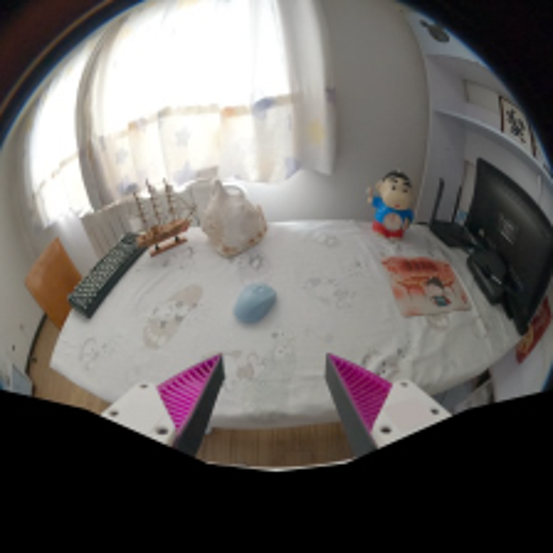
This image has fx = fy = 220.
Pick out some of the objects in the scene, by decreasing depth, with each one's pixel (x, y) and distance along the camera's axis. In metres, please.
1. wooden model ship: [164, 233]; 0.567 m
2. white conch shell: [230, 220]; 0.538 m
3. cartoon boy figurine: [396, 191]; 0.516 m
4. red paper booklet: [420, 285]; 0.474 m
5. cartoon boy figurine: [433, 290]; 0.458 m
6. black keyboard: [107, 280]; 0.453 m
7. blue computer mouse: [253, 302]; 0.420 m

